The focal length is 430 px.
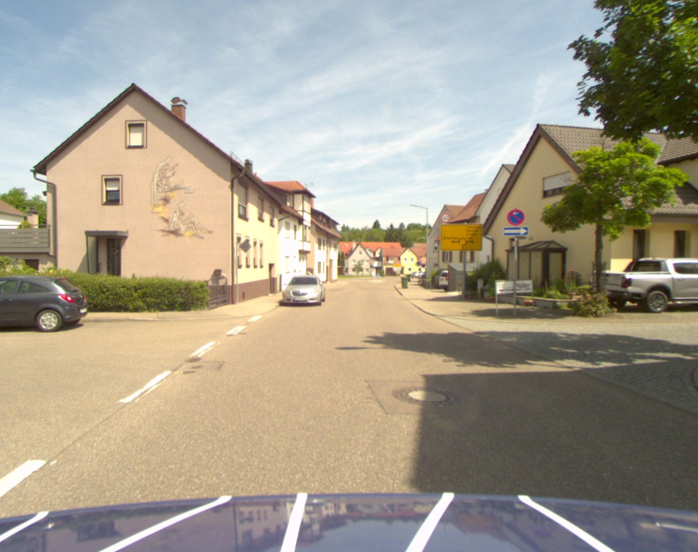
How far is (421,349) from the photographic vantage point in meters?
8.69

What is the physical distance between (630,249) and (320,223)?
32.9 m

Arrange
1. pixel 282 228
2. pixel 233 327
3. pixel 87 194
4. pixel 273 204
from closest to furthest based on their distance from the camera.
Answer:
pixel 233 327 < pixel 87 194 < pixel 273 204 < pixel 282 228

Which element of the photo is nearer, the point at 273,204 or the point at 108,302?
the point at 108,302

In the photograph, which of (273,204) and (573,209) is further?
(273,204)

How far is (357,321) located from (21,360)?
8.50m

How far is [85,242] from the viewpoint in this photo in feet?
59.7

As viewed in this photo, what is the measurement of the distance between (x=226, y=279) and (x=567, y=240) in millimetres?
15273

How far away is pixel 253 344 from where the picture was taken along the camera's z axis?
32.7ft

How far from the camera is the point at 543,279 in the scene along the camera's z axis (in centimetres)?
2032

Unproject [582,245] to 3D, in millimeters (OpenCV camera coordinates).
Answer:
(9796, -1296, 19748)

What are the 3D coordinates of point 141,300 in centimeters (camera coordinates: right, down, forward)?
(-726, 84, 1422)

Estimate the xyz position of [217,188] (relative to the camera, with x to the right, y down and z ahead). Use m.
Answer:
(-5.82, -3.77, 18.23)

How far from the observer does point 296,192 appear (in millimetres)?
39756

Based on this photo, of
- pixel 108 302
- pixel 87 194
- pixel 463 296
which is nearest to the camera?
pixel 108 302

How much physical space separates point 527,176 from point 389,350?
59.1 ft

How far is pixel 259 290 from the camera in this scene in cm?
2436

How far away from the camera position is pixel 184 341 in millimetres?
10203

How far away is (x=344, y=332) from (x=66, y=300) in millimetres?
7334

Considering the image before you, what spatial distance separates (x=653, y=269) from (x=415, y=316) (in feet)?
27.6

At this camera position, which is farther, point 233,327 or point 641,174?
point 641,174

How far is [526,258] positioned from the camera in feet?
70.1

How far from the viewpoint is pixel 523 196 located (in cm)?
2335
